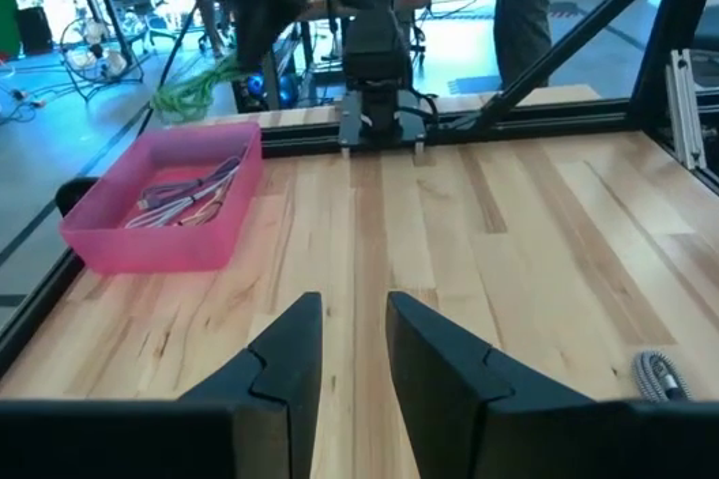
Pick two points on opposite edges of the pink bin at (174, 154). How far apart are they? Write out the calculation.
True size ≈ 21.1 cm
Opposite edges: (75, 207), (253, 194)
Size in pixels = √((253 - 75)² + (207 - 194)²) = 178 px
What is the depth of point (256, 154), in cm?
62.5
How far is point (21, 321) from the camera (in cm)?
44.6
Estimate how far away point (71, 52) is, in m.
4.241
